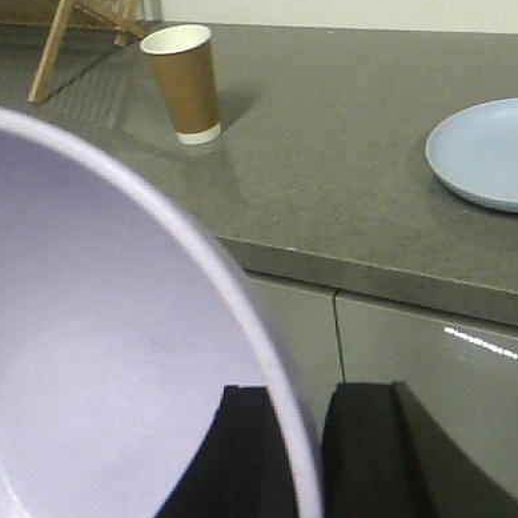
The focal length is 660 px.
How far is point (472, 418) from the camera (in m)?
0.717
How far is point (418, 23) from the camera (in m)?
1.078
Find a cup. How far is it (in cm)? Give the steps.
Position in the image: (179, 48)
Edges: (170, 27), (215, 136)
Size in pixels = √((215 − 170)² + (136 − 27)²) = 118 px
Actual size ≈ 14.5 cm
Depth = focal length × actual size / size in pixels = 660 × 14.5 / 118 = 81.1 cm
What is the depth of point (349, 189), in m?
0.735
